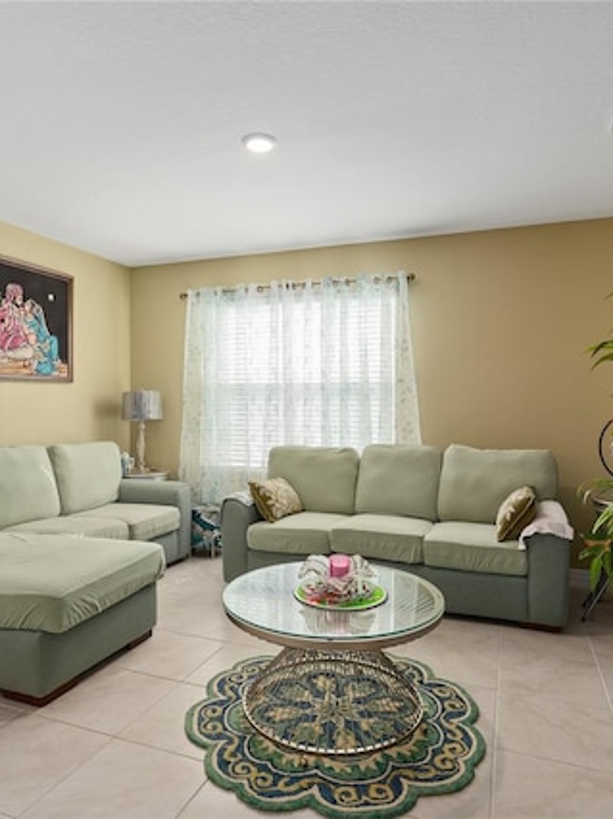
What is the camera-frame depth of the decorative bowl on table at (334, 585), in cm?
238.5
